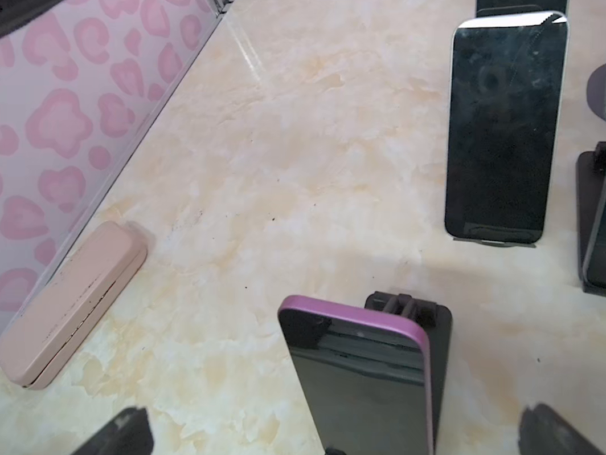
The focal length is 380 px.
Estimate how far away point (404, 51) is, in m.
0.481
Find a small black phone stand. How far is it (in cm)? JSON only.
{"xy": [591, 167], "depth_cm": 32.1}
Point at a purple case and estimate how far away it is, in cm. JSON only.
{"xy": [386, 321], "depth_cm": 15.9}
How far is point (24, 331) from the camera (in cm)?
39.0
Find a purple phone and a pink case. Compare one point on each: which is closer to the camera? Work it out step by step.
Purple phone: pixel (359, 352), depth ≈ 17.3 cm
Pink case: pixel (44, 335), depth ≈ 37.8 cm
Depths: 17.3 < 37.8
Answer: purple phone
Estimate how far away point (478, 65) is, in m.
0.260
